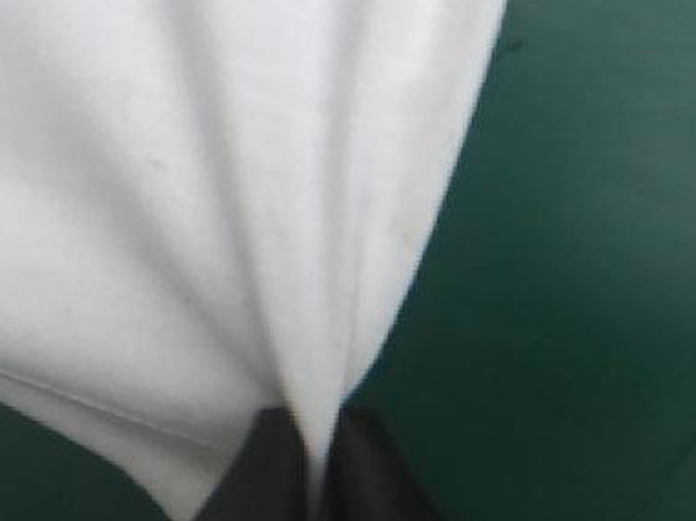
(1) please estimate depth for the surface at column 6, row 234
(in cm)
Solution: Roughly 15 cm.
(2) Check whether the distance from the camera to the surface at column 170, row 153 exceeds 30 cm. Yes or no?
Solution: No
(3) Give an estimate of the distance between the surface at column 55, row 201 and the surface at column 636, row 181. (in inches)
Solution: Close to 4 in.
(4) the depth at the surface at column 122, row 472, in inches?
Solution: It's about 6 in away.
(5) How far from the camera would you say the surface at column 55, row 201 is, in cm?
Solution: The camera is 14 cm from the surface at column 55, row 201.
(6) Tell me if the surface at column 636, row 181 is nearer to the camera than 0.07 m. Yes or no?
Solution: No
